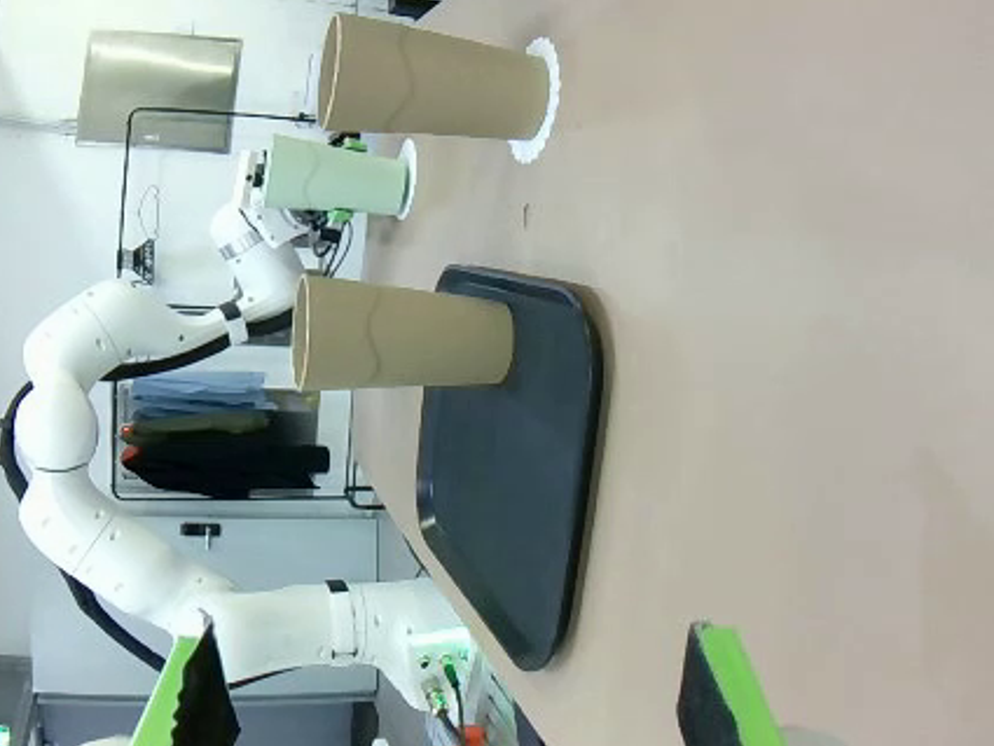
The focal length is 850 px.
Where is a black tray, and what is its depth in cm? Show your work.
Pixel: (504, 450)
Edge pixels: (486, 622), (526, 279)
Size in pixels = √((526 - 486)² + (622 - 279)²) = 345 px
Physical size ≈ 26.1 cm
Depth = focal length · physical size / size in pixels = 850 · 26.1 / 345 = 64.3 cm
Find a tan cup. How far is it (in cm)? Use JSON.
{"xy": [389, 76], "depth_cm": 53.3}
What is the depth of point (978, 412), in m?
0.24
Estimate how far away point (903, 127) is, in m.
0.27
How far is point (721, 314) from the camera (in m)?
0.39
